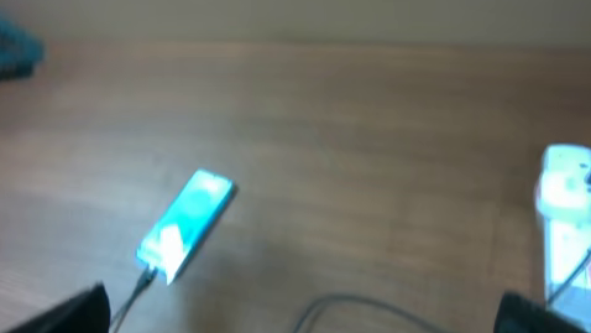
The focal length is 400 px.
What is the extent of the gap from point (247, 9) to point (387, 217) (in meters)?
0.446

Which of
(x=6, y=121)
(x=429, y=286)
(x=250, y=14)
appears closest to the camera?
(x=429, y=286)

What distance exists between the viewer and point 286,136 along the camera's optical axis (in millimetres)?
595

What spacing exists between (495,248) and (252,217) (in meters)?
0.288

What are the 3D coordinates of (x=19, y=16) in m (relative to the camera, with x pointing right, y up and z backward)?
(-0.609, 0.330, -0.884)

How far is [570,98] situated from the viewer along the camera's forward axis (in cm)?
53.4

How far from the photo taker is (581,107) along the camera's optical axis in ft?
1.711

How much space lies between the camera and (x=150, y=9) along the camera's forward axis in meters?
0.764

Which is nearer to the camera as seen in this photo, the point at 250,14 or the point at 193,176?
the point at 193,176

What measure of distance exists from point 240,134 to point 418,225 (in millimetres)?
298

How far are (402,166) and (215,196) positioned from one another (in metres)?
0.251

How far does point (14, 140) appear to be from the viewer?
0.723 metres

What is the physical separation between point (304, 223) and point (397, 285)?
0.133 meters

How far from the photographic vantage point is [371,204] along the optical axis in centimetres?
49.8

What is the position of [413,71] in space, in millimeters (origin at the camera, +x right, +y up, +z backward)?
(186, 150, -625)

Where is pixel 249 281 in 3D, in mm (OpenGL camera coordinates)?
(-54, -134, -469)

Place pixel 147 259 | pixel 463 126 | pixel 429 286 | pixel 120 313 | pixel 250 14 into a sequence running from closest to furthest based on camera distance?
1. pixel 429 286
2. pixel 120 313
3. pixel 147 259
4. pixel 463 126
5. pixel 250 14

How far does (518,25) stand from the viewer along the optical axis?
1.926 ft

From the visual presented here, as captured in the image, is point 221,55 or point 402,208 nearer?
point 402,208

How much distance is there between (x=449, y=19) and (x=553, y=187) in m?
0.325

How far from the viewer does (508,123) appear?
530 mm

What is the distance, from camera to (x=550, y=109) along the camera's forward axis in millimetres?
529

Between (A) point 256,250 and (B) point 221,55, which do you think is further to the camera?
(B) point 221,55
